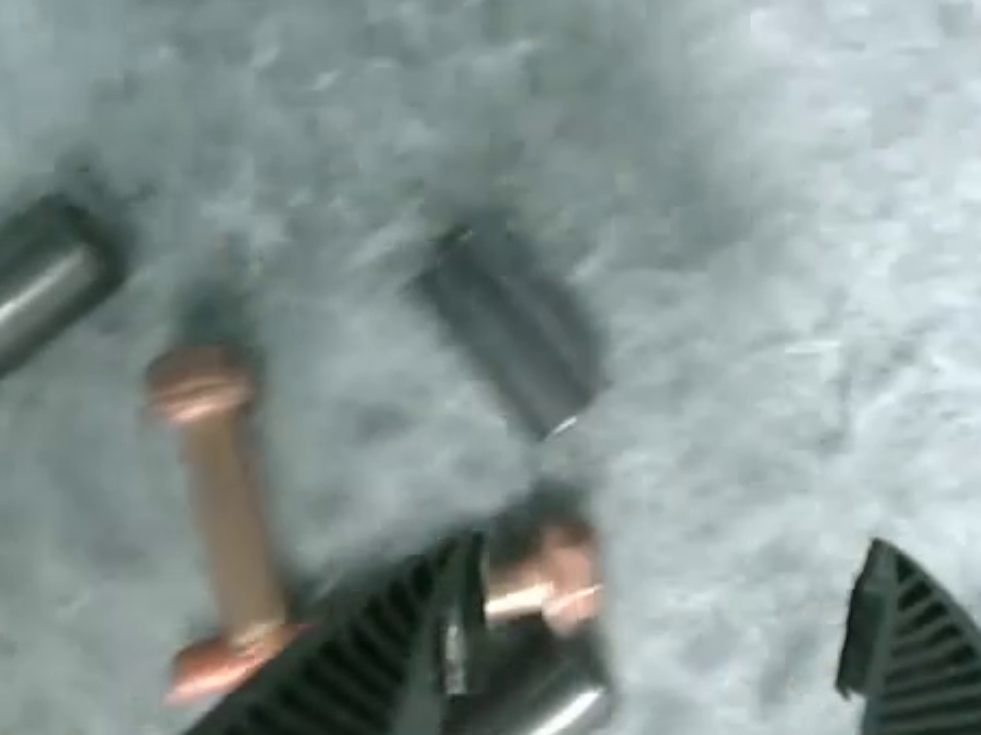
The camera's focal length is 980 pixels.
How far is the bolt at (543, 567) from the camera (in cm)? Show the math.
Physical size ≈ 1.5 cm
Edges: (543, 529), (543, 616)
Size in pixels = 616 - 529 = 87 px
Distance = focal length × physical size / size in pixels = 980 × 1.5 / 87 = 16.9 cm
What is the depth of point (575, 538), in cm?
16.9
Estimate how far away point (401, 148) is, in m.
0.169
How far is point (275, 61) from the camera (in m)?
0.166
